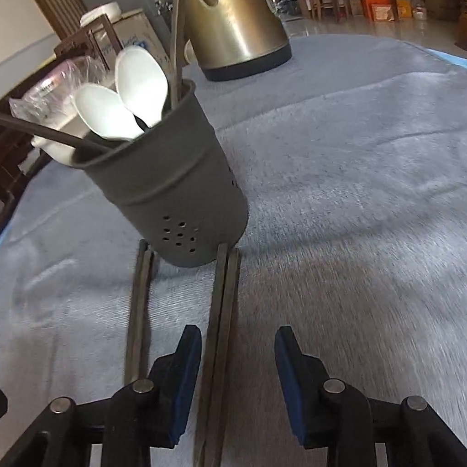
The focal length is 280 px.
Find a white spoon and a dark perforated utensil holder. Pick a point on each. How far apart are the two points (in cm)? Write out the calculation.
White spoon: at (140, 78), depth ≈ 13.2 cm
Dark perforated utensil holder: at (171, 181), depth ≈ 12.8 cm
Offset across the image ≈ 7.2 cm
Depth offset = 13.2 - 12.8 = 0.4 cm
Straight-line distance = √(offset across the image² + depth offset²) = √(7.2² + 0.4²) = 7.2 cm
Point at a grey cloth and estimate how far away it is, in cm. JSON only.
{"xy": [422, 228], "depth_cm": 14.1}
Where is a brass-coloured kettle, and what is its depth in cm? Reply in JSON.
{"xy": [234, 32], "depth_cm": 29.5}
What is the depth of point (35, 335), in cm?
20.3
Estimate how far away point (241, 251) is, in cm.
17.6
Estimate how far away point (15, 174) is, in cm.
42.8
